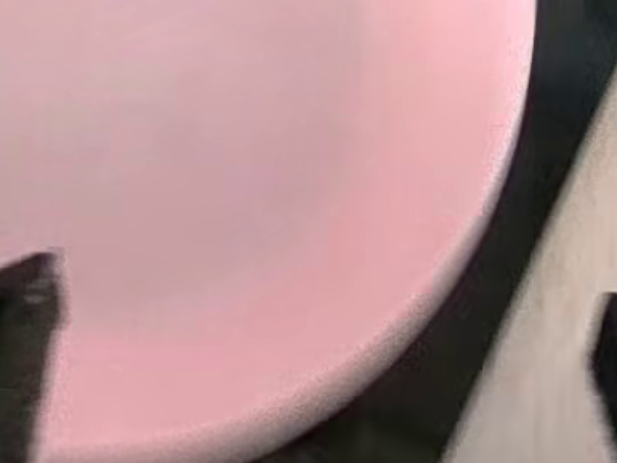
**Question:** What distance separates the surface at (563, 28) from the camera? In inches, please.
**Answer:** 7.9in.

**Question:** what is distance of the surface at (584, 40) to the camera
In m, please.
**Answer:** 0.201m.

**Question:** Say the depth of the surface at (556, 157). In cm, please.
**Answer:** 20.4cm.

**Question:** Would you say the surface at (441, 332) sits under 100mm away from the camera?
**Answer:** No.

